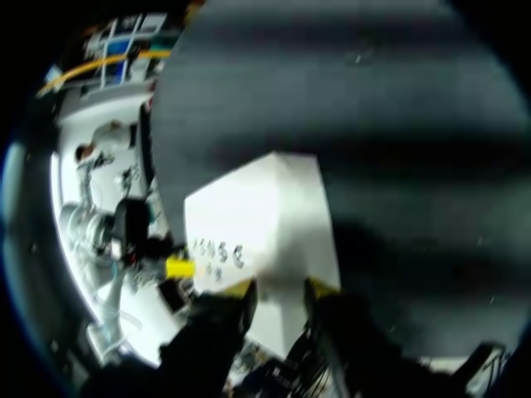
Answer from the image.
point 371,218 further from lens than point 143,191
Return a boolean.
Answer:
False
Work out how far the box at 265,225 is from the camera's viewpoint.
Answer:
10.0 cm
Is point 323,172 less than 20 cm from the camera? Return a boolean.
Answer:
True
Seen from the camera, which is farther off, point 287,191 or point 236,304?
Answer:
Point 287,191
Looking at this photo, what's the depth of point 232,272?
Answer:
13.1 cm
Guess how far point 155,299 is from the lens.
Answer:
229.9 cm
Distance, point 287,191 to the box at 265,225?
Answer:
2.3 cm
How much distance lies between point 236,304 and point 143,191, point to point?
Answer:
165.6 cm
